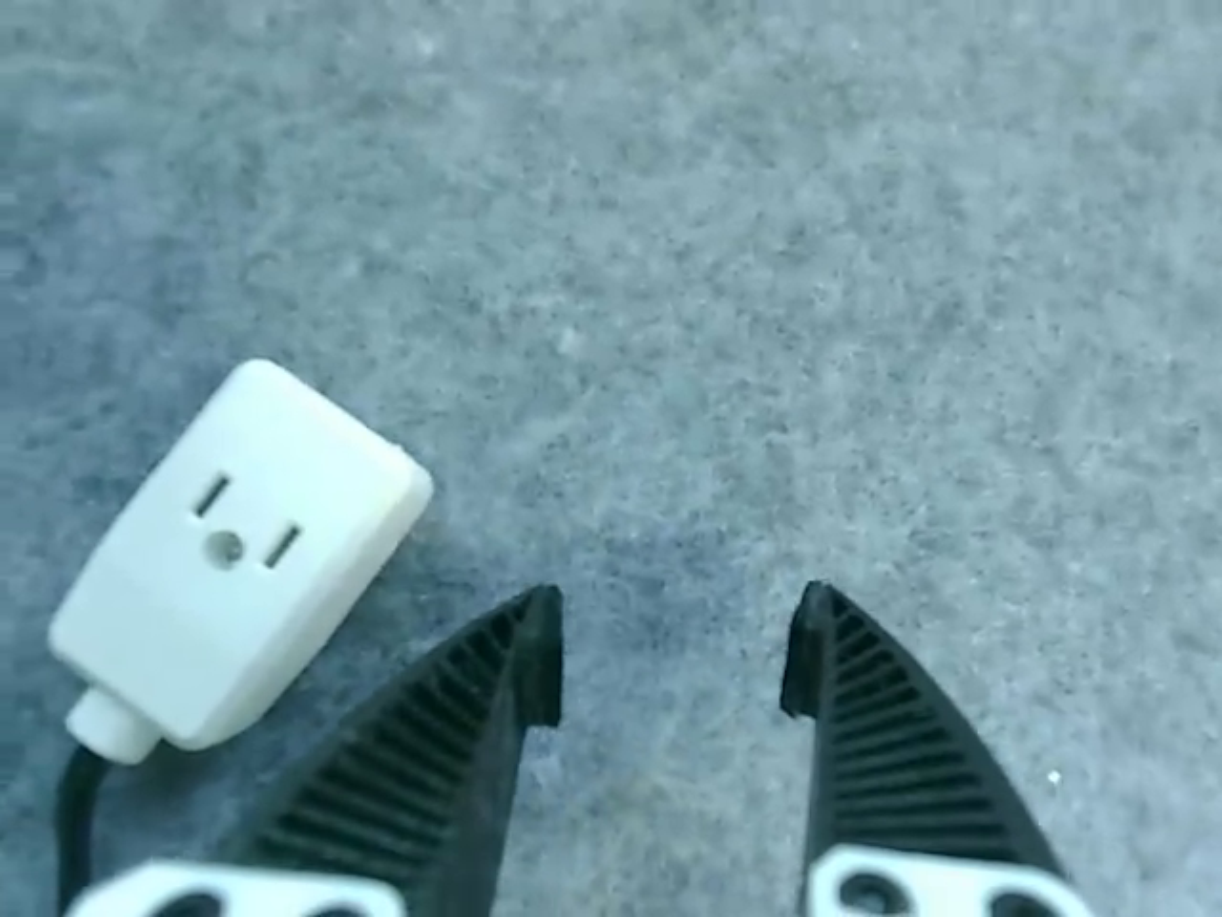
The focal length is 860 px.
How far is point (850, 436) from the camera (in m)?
0.146
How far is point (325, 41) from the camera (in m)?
0.151
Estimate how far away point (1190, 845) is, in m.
0.136
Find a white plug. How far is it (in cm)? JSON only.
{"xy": [239, 554], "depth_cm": 12.1}
